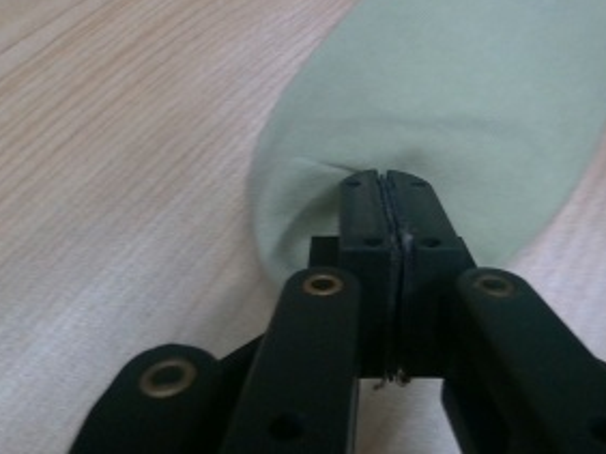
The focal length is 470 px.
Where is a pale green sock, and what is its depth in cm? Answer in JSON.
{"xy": [456, 89], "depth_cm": 13.1}
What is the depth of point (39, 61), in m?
0.13
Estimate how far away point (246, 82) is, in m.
0.13
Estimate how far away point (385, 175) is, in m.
0.10
